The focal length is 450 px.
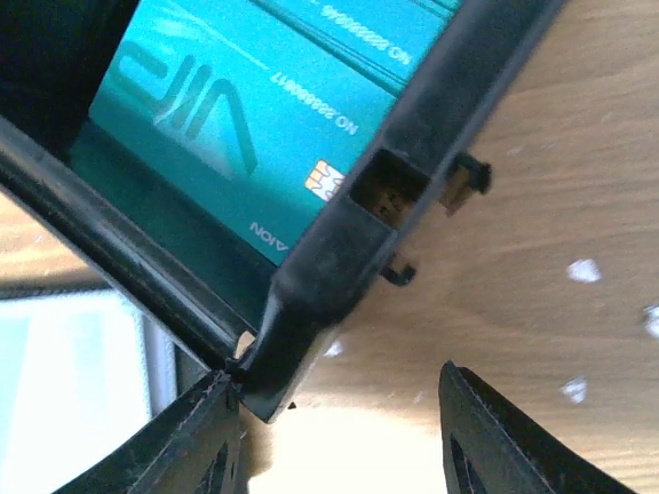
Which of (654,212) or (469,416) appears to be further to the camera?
(654,212)

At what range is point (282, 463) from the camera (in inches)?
5.24

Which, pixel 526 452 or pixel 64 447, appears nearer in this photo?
pixel 526 452

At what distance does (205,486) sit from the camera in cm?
7.7

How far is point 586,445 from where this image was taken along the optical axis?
0.379 feet

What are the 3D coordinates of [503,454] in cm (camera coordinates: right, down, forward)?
(2.4, 2.8, 6.0)

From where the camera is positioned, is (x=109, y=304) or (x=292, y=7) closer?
(x=292, y=7)

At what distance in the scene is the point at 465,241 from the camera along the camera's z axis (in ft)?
0.40

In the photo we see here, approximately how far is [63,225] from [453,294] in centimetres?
9.7

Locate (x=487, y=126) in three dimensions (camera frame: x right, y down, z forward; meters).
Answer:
(0.044, -0.033, 0.122)

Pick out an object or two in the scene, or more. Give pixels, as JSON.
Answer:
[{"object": "black open-topped plastic bin", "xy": [348, 194]}]

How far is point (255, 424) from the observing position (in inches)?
5.31

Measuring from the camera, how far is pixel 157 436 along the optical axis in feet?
0.22

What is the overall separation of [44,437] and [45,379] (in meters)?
0.02

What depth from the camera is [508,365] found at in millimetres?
120

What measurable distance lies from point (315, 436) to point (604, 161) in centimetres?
11.0

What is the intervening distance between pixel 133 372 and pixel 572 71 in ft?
0.48

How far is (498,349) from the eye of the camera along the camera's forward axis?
0.396ft
